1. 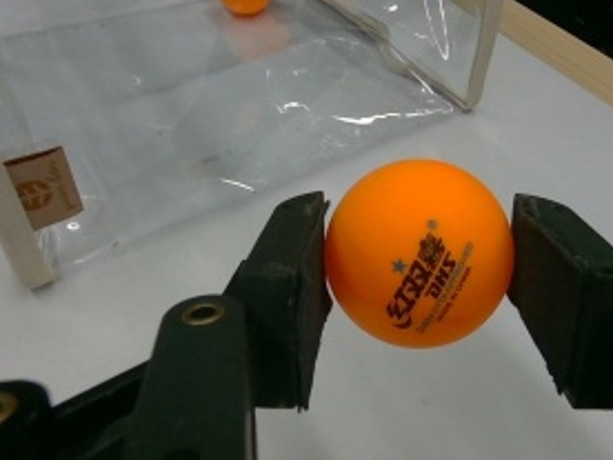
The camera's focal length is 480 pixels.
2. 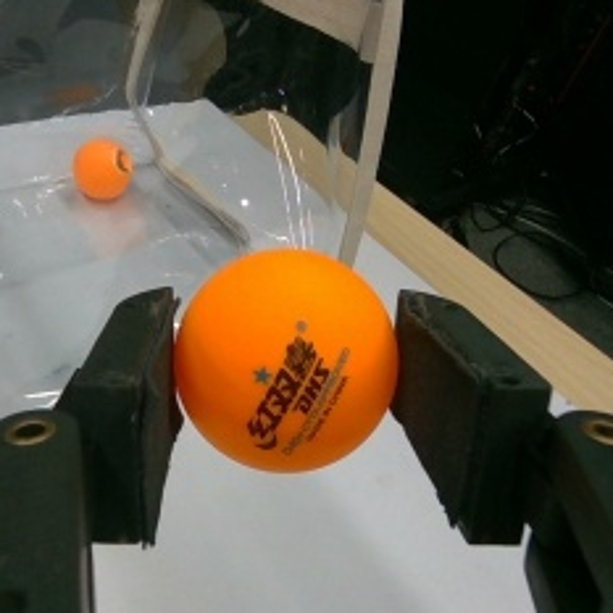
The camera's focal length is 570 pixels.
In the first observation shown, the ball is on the right.
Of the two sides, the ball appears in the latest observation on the left.
